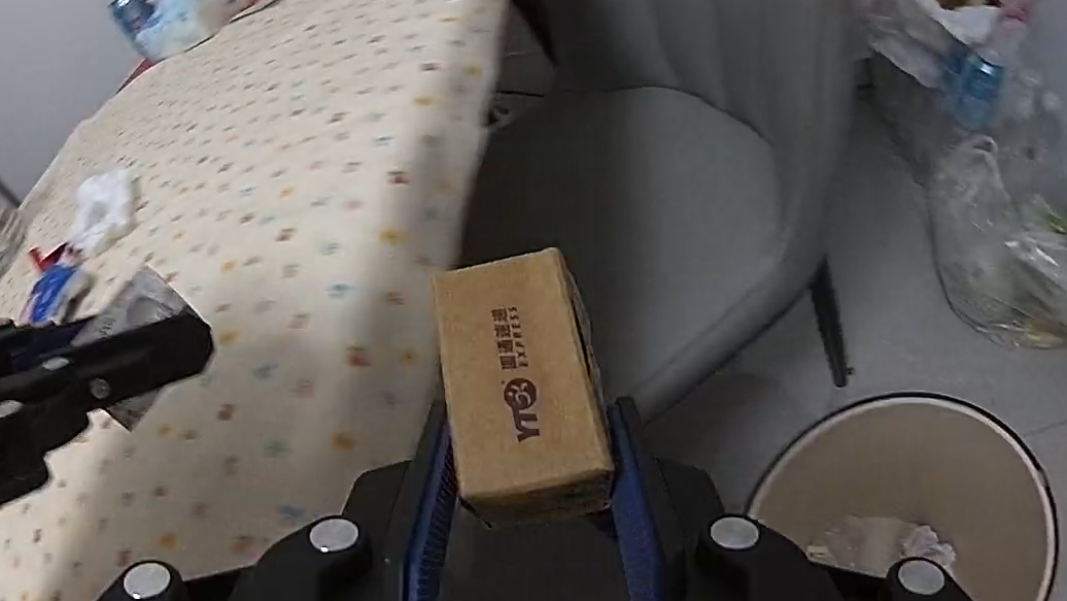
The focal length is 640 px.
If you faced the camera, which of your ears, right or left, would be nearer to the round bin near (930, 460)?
left
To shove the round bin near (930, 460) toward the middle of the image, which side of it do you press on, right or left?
right
